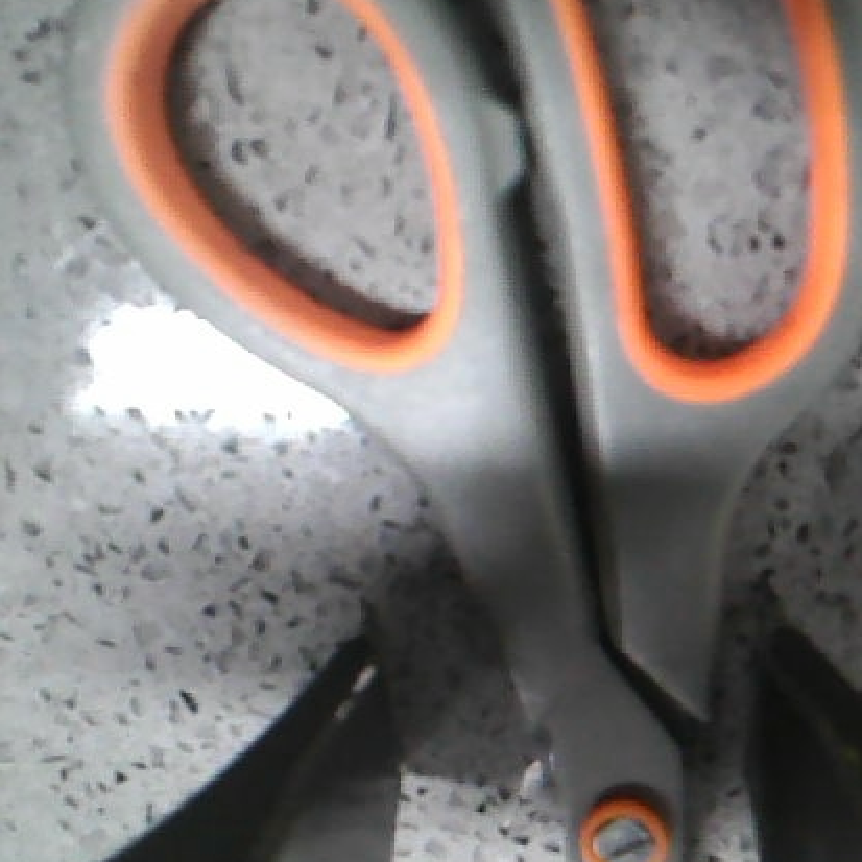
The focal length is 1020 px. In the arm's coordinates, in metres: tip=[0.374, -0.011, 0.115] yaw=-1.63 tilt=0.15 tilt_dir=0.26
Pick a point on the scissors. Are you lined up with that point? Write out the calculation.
Scissors: pixel (595, 568)
Where the gripper would land: (579, 703)
Error right in the picture ≈ 0.002 m
Error up in the picture ≈ 0.016 m
Picture right, in the arm's axes = (cos(yaw), sin(yaw)) = (cos(-1.63), sin(-1.63)) = (-0.059, -0.998)
Picture up, in the arm's axes = (-sin(yaw), cos(yaw)) = (0.998, -0.059)
Move = error right × picture right + error up × picture up = 0.002 × (-0.059, -0.998) + 0.016 × (0.998, -0.059) = (0.016, -0.003) m
Goal = tip + move = (0.374, -0.011) + (0.016, -0.003) = (0.390, -0.014) m
Length of the move = √(0.016² + (-0.003)²) = 0.016 m
Lined up (within 0.02 m)? 0.016 < 0.02, so yes
